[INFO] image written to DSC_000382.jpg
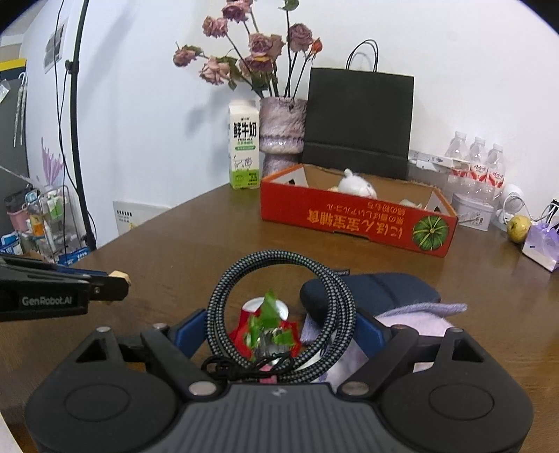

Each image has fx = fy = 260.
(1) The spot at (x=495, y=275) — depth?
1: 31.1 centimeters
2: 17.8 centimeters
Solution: 1
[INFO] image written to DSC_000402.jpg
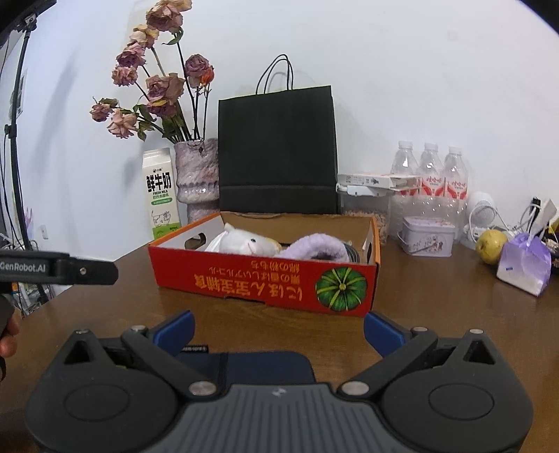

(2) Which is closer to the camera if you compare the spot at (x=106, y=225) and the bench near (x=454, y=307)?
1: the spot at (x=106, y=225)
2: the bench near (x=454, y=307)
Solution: 2
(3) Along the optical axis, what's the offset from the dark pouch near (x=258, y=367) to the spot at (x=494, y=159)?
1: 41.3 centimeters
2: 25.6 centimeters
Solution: 2
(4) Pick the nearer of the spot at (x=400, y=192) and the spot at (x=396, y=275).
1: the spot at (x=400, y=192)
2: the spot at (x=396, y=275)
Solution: 2
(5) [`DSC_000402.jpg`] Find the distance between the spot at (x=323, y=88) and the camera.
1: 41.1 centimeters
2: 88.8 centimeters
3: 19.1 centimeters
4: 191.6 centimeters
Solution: 1
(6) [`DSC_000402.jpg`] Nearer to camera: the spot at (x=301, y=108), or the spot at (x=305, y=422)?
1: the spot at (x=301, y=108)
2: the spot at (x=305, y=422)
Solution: 2
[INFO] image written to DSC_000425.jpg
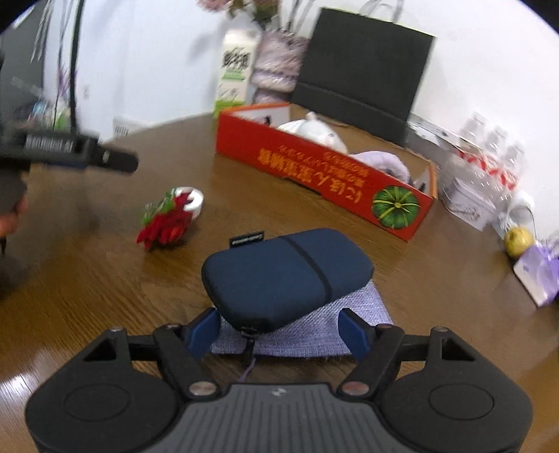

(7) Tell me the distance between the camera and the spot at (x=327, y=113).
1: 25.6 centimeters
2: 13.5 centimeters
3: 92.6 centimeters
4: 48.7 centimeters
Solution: 4
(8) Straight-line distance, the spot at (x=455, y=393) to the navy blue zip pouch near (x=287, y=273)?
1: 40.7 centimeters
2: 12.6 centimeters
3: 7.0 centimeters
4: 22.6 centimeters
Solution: 2
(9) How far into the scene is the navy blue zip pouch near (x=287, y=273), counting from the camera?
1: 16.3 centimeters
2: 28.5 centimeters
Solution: 1
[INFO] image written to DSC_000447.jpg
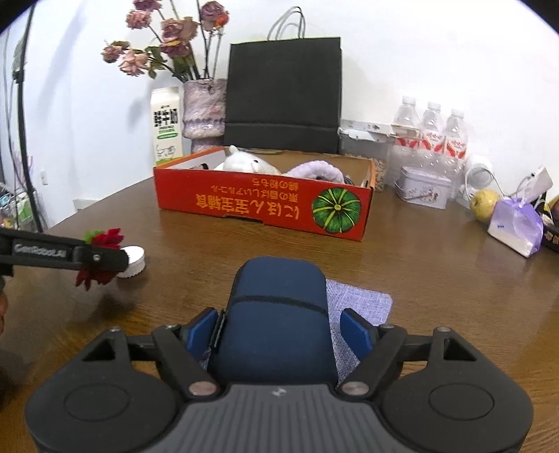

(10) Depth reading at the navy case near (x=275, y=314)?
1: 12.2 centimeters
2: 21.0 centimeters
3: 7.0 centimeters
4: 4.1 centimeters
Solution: 1
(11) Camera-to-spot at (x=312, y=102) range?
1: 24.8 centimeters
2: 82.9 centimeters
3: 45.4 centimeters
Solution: 3
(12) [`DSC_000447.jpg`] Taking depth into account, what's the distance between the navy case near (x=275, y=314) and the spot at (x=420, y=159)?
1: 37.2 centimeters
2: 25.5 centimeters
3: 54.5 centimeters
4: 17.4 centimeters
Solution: 3
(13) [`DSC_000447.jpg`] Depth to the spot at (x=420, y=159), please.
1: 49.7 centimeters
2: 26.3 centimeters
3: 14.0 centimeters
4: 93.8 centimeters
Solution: 1
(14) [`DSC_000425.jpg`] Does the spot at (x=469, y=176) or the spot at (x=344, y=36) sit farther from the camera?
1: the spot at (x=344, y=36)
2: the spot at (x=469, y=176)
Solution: 2
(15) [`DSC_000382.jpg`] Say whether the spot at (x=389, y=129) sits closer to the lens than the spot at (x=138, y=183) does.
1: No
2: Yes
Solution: 2
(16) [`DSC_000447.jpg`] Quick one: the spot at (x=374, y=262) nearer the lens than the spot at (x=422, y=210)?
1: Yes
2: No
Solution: 1
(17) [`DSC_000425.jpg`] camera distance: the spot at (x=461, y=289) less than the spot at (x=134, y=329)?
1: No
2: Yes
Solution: 1
